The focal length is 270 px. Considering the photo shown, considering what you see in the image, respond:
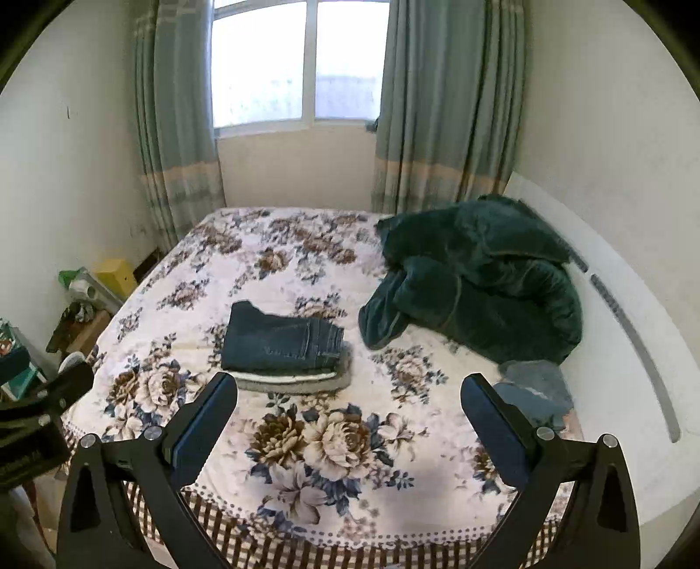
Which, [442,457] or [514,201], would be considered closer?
[442,457]

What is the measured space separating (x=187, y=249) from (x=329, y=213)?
91.1 centimetres

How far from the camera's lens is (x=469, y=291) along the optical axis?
2.743 feet

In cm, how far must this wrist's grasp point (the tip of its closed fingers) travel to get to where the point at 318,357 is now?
56.7

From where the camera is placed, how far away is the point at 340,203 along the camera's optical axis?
6.346 ft

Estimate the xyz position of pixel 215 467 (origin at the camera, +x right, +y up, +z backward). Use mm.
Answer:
(-334, -449, -545)

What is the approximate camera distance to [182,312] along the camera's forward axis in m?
0.969

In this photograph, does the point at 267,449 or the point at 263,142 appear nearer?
the point at 267,449

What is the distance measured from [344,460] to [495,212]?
104.8 cm

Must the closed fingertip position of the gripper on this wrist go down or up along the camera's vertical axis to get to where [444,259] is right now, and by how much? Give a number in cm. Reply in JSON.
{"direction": "up", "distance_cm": 16.1}

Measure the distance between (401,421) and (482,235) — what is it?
2.273 feet

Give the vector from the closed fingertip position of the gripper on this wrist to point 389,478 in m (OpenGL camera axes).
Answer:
(0.115, -0.423, -0.429)

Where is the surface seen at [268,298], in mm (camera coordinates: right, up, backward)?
(-301, -8, -1066)

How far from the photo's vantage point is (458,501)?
0.490 metres

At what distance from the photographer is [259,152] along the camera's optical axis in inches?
69.08

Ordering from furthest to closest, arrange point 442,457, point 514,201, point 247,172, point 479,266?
point 247,172 > point 514,201 > point 479,266 > point 442,457

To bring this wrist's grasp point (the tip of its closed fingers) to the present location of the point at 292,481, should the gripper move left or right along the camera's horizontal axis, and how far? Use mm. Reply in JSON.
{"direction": "left", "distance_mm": 128}

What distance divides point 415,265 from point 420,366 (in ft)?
1.107

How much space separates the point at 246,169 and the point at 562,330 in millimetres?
2218

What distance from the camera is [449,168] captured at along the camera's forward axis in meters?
1.584

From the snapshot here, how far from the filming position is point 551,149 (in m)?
0.978

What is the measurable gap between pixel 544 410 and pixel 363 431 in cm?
52.5

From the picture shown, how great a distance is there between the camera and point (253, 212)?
1.698 metres

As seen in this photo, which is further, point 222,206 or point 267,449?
point 222,206

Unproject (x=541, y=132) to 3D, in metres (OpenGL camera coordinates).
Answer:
(1.184, 0.975, -1.048)

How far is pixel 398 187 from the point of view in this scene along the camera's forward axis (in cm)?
172.8

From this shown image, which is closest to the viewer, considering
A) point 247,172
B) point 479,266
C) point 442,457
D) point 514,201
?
point 442,457
